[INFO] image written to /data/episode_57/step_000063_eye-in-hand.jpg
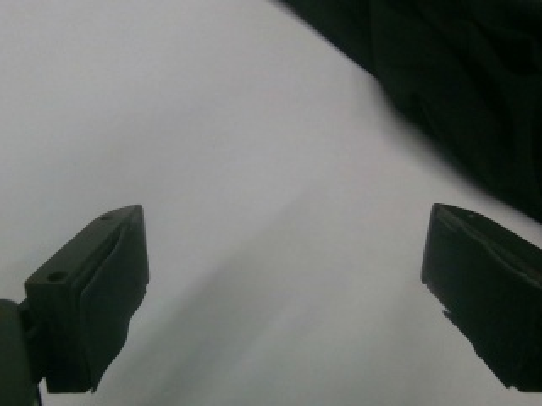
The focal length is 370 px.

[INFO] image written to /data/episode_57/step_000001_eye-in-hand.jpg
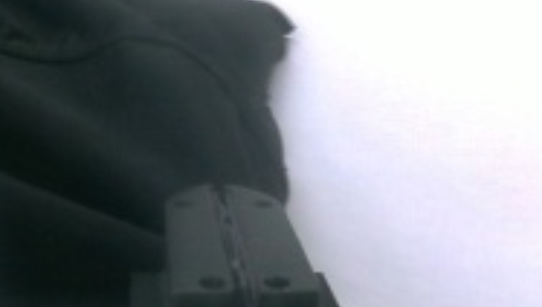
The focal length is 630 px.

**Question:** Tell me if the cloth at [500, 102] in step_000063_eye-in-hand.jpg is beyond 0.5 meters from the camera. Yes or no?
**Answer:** no

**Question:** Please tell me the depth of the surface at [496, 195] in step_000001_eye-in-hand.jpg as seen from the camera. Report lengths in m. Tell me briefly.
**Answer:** Roughly 0.211 meters.

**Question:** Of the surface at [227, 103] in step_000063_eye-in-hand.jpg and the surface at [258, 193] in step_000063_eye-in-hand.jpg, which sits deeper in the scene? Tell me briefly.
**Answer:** I'd go with the surface at [227, 103] in step_000063_eye-in-hand.jpg.

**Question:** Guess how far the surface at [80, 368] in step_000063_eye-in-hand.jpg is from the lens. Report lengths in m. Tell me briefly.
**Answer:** The surface at [80, 368] in step_000063_eye-in-hand.jpg sits about 0.065 meters away.

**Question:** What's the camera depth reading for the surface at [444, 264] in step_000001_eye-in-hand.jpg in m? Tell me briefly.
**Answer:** I'd say 0.187 meters.

